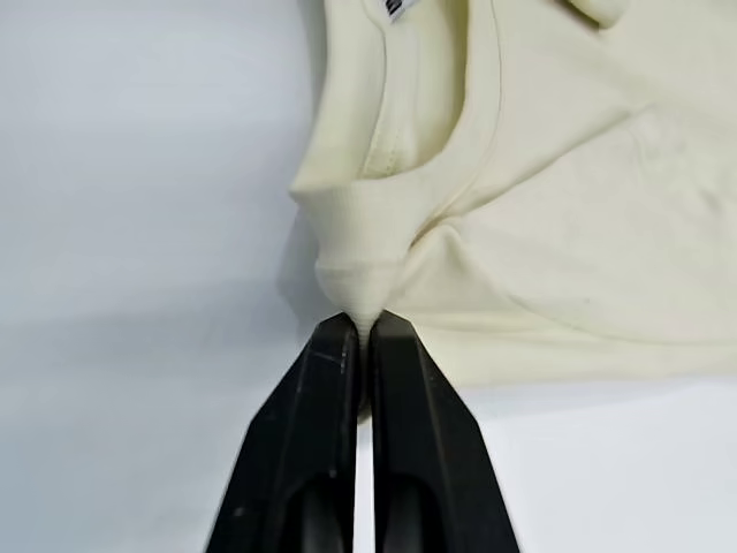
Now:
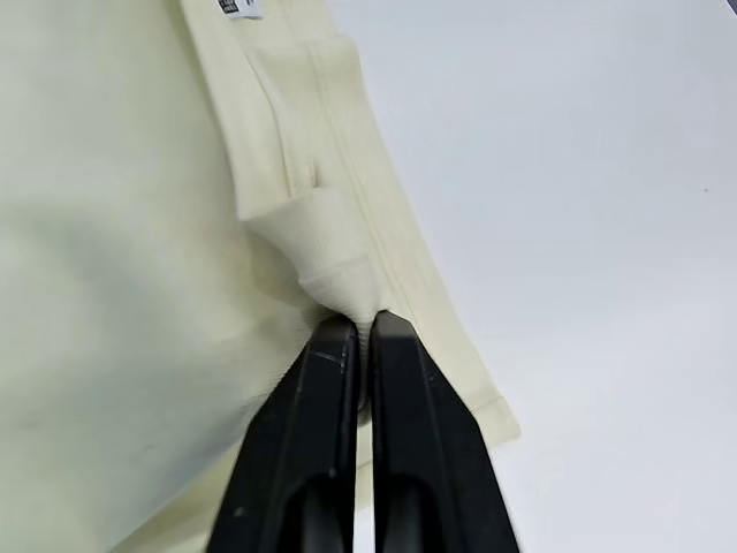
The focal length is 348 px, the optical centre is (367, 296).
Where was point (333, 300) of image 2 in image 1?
moved
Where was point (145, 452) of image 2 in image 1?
out of view
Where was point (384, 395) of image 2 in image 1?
on the gripper
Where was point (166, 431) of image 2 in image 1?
out of view
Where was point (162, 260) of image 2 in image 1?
out of view
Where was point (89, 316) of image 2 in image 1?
out of view
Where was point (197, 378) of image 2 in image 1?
out of view
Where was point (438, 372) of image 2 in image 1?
on the gripper
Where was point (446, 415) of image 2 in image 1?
on the gripper
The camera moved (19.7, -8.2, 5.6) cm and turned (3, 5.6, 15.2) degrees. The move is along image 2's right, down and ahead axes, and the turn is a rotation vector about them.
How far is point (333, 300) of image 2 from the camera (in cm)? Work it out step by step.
In image 1: it moved, so can't triangulate
Estimated depth ~ 8.2 cm
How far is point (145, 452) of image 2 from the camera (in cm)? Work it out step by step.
In image 1: out of view, so can't triangulate
Estimated depth ~ 8.2 cm
